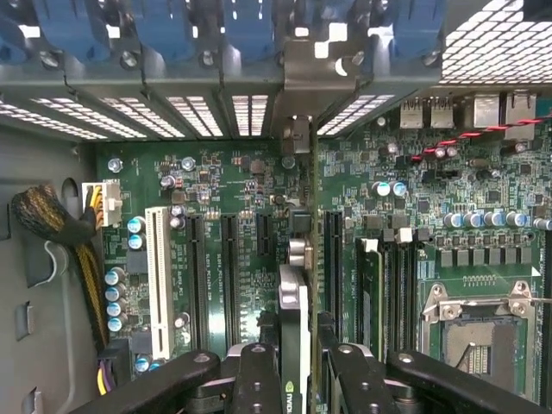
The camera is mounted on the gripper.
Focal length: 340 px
**Of the gpu located at (292,304) and the motherboard located at (215,173), which sits deeper in the scene?**
The motherboard.

**Of the surface at (326,287) and the surface at (475,26), which sits deeper in the scene?**
The surface at (326,287).

**Of the surface at (342,97) and the surface at (548,341), which sits deeper in the scene?**
The surface at (548,341).

**From the camera, how far is the surface at (522,130)? Use centimeters. A rough figure will do.**
Approximately 18 cm.

**Give me the range from the camera to the surface at (239,189). Use centimeters. A rough figure will do.**
Approximately 20 cm.

